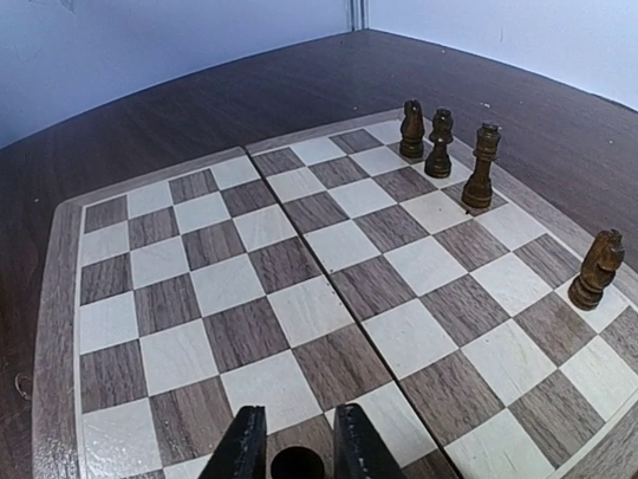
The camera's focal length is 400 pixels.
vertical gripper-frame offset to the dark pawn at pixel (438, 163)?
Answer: up 1.9 centimeters
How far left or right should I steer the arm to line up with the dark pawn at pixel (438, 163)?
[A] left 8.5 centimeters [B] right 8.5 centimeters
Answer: [B] right 8.5 centimeters
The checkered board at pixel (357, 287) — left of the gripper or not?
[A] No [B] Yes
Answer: [A] No
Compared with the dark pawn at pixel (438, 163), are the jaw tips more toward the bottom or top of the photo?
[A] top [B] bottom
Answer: [B] bottom
